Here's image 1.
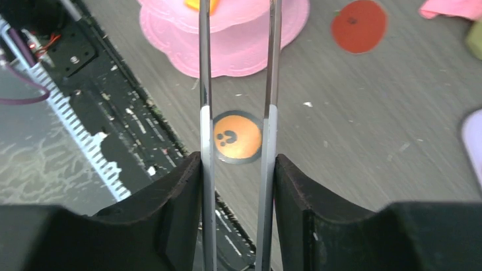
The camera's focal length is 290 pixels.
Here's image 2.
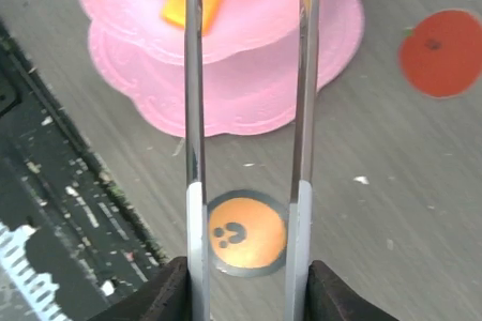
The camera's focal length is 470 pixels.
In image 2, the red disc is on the right.
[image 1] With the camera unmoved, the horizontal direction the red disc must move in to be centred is left.
